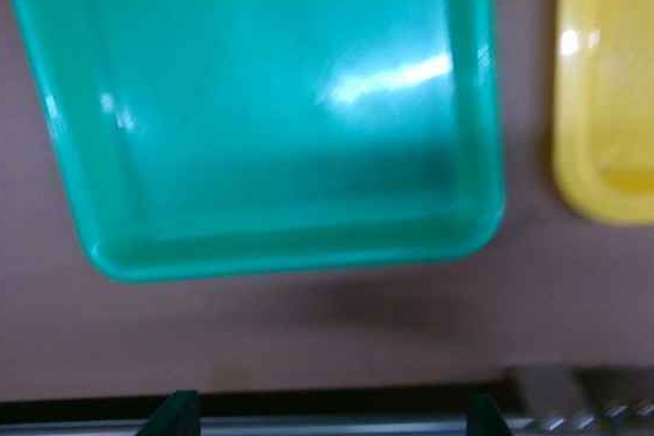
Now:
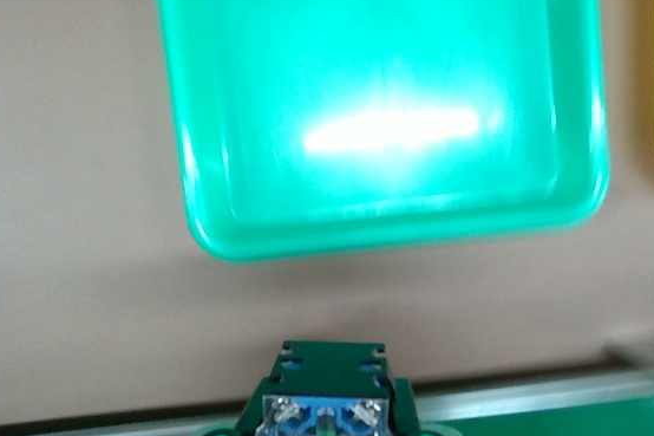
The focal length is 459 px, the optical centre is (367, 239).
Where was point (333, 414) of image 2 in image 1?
out of view
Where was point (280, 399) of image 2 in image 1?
moved
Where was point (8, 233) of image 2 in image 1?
out of view
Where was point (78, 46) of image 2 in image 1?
out of view
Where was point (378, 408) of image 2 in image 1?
moved
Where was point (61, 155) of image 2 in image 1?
out of view
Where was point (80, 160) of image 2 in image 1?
out of view
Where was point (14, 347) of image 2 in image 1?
out of view
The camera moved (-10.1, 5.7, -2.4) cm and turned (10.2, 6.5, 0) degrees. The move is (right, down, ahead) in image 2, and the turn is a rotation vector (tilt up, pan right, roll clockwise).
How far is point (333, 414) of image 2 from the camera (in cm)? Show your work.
Same point in image 1: out of view, so can't triangulate
Depth by eye ≈ 12.0 cm
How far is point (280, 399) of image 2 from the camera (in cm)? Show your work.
Same point in image 1: it moved, so can't triangulate
Depth by eye ≈ 12.0 cm
